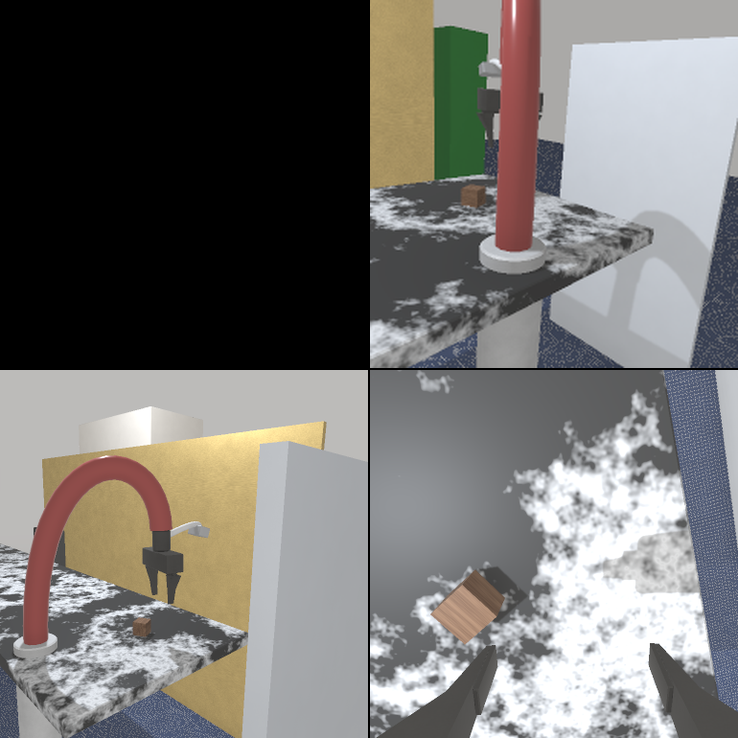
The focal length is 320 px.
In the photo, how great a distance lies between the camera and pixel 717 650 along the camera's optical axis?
95.9 cm

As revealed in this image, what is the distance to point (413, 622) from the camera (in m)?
0.282

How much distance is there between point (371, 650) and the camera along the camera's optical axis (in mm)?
290

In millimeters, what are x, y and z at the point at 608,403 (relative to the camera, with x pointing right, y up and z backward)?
(40, 109, -228)

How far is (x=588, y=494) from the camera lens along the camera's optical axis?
0.808 ft

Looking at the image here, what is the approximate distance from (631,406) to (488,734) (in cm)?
31.7

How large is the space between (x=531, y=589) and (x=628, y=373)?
0.589ft

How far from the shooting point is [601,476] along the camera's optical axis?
242 mm

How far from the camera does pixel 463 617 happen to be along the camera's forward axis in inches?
9.47

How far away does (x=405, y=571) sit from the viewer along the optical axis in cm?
26.9

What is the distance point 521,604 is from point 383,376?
194 mm

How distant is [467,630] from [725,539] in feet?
2.724

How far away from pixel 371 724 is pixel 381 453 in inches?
9.77

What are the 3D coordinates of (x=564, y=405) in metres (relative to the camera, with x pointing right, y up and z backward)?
(0.008, 0.107, -0.230)

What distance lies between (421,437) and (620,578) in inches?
7.37

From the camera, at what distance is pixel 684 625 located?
274 mm

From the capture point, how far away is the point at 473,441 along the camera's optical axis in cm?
23.9

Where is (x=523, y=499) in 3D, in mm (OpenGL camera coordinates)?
(-24, 43, -249)
